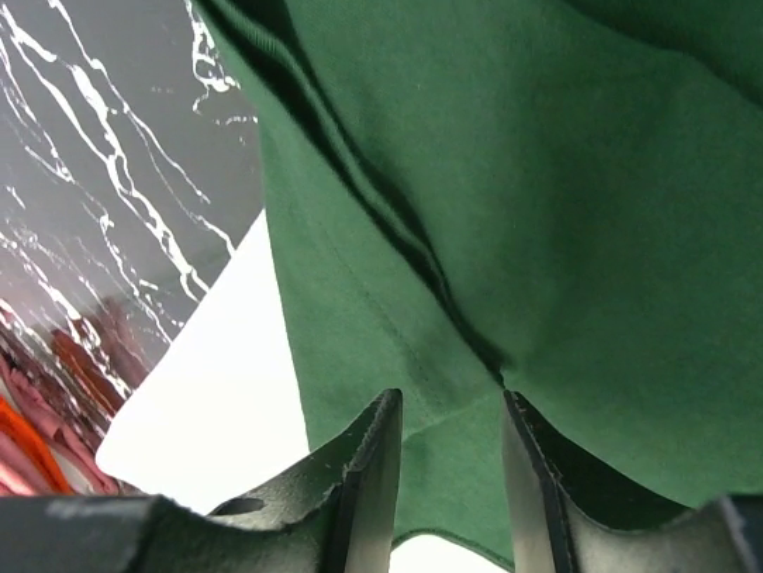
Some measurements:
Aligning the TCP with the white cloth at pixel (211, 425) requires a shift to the left.
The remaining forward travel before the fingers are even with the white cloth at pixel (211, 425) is 87 mm.
